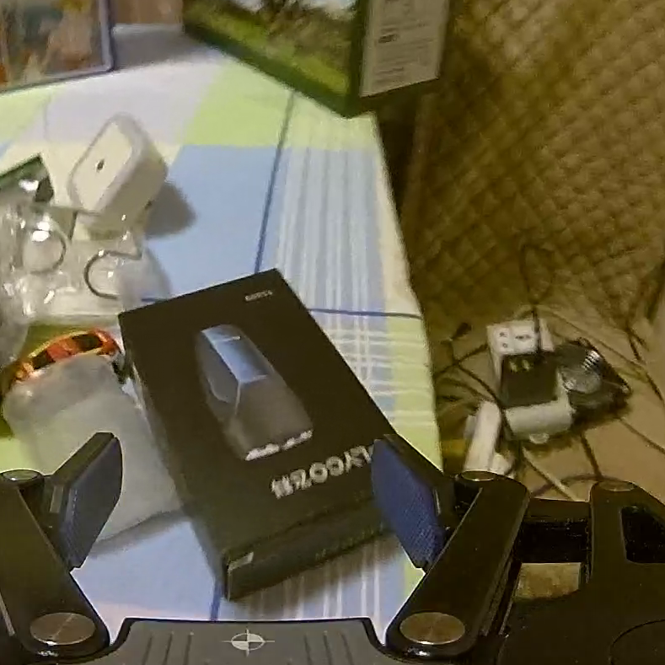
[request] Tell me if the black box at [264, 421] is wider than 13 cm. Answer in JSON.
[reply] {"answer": false}
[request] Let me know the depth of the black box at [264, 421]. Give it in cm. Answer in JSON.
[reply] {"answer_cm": 23.1}
